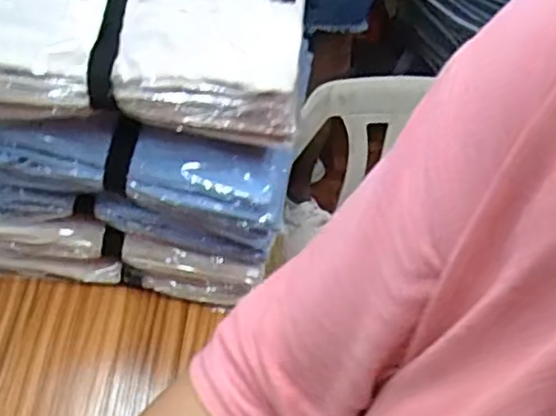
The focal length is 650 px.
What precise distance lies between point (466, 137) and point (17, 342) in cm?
44.1

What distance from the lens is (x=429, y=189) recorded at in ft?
0.827

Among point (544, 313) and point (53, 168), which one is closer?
point (544, 313)

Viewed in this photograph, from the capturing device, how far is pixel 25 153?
0.476 metres

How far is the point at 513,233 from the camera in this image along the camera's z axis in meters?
0.220

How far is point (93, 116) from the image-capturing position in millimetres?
452

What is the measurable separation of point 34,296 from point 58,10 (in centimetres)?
26.3

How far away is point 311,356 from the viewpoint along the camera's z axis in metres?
0.299

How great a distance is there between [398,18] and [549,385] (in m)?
1.792

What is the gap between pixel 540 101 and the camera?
0.694 ft

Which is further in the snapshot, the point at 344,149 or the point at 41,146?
the point at 344,149

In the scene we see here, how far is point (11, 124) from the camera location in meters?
0.449

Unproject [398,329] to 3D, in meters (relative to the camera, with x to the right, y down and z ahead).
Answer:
(0.047, 0.049, 0.268)

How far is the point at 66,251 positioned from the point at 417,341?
37.6 centimetres

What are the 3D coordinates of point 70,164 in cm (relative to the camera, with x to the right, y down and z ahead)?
(-15.9, -3.4, 47.9)

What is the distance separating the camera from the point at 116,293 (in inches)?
22.94

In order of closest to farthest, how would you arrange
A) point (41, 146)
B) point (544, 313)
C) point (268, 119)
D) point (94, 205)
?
point (544, 313) < point (268, 119) < point (41, 146) < point (94, 205)

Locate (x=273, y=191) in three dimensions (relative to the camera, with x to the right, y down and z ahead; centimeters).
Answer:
(-0.5, -1.2, 48.0)

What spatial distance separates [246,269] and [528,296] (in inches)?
14.01

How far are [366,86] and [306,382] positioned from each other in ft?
2.467

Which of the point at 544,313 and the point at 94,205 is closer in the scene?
the point at 544,313

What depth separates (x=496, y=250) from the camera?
22.7 centimetres

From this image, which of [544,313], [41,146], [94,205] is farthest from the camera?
[94,205]
